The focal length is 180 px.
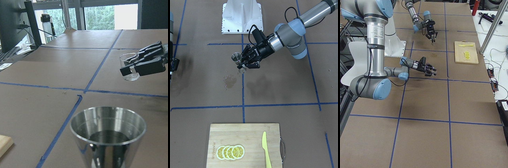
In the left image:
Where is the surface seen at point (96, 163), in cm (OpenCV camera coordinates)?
(1.1, 7.0, 16.2)

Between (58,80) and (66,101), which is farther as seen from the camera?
(58,80)

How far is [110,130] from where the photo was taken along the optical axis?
7.99 inches

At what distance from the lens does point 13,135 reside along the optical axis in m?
0.425

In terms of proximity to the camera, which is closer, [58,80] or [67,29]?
[58,80]

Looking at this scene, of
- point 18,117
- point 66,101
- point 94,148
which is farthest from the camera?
point 66,101

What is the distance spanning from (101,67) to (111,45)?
0.895 feet

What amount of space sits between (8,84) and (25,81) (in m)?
0.057

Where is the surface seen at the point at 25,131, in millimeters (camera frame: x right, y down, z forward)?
(-137, 110, 436)

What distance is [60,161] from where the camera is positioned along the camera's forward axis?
0.348m

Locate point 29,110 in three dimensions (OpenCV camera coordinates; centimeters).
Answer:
(-15.0, 7.2, 50.8)

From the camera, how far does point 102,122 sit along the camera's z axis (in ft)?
0.676

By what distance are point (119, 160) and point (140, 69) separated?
28.1 cm

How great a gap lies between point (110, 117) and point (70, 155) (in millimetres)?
191

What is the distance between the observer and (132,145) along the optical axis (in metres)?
0.160

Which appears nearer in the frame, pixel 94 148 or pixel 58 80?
pixel 94 148

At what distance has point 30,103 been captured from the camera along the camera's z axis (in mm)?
540

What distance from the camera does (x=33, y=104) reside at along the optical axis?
20.92 inches

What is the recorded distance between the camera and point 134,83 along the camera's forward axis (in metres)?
0.579

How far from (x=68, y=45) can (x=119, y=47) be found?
0.934ft

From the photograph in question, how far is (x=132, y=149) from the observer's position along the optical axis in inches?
6.43

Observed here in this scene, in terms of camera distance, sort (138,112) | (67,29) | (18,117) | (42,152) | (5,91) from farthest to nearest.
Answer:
(67,29) → (5,91) → (18,117) → (138,112) → (42,152)

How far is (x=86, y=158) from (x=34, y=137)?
0.907 ft
